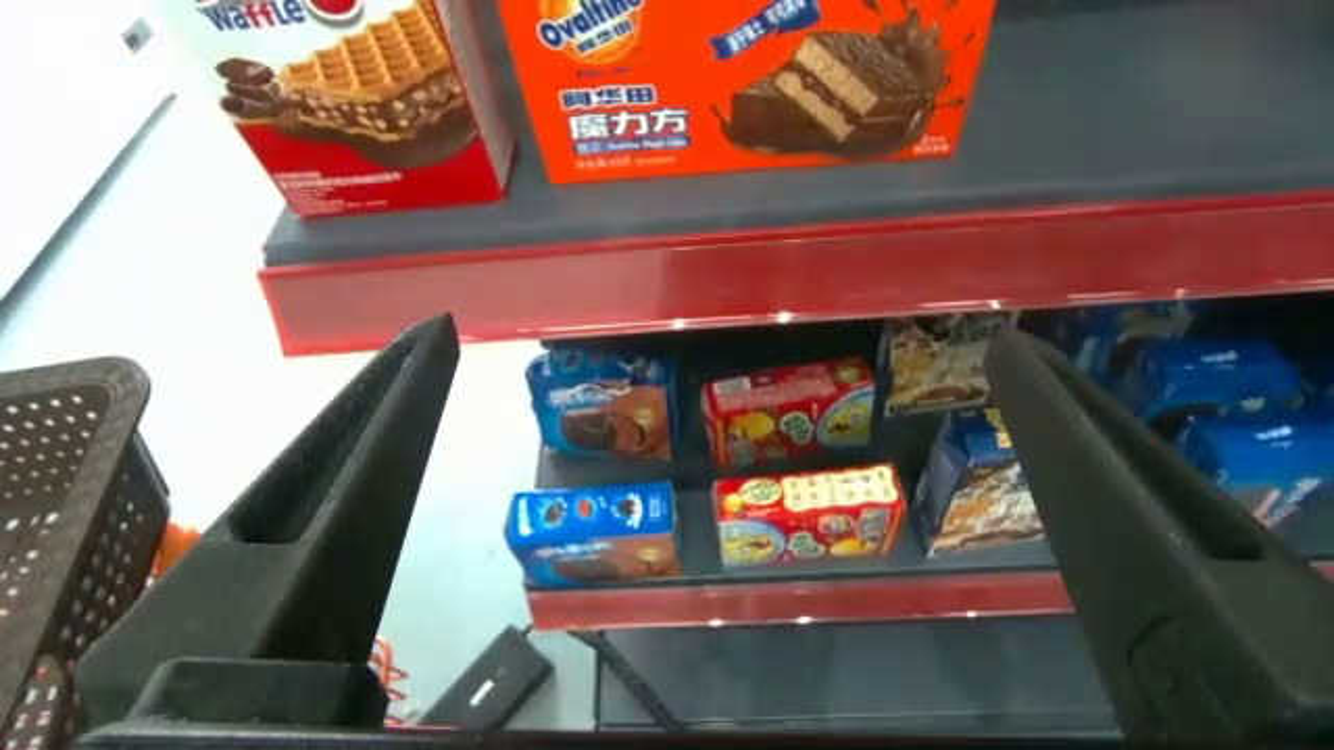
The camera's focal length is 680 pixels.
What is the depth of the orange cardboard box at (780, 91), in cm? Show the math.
Actual size ≈ 16.2 cm
Endpoints: (526, 91), (970, 91)
Size in pixels = 970 - 526 = 444 px
Depth = focal length × actual size / size in pixels = 680 × 16.2 / 444 = 24.8 cm
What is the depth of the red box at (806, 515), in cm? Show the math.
Actual size ≈ 14.1 cm
Endpoints: (720, 524), (903, 507)
Size in pixels = √((903 - 720)² + (524 - 507)²) = 184 px
Depth = focal length × actual size / size in pixels = 680 × 14.1 / 184 = 52.1 cm
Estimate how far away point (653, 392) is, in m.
0.60
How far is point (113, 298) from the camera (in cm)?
176.0
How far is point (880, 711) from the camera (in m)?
0.88
